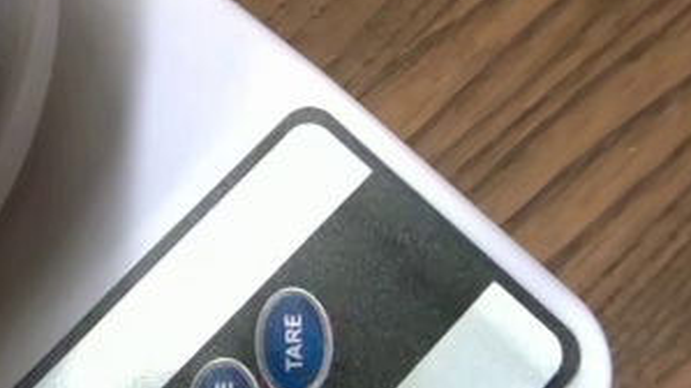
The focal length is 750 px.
**Question:** How far is the surface at 687,15 from me, looking through this camera?
**Answer:** 0.150 m

**Question:** From where this photo was taken, how far away is the surface at 204,368?
**Answer:** 0.106 m

**Question:** Given 0.2 m, is the surface at 93,227 nearer the camera than that? Answer yes or no.
**Answer:** yes

**Question:** how far is it the surface at 190,91 to the surface at 125,317
**Answer:** 0.037 m

**Question:** At what distance from the camera does the surface at 125,317 appear?
**Answer:** 0.107 m

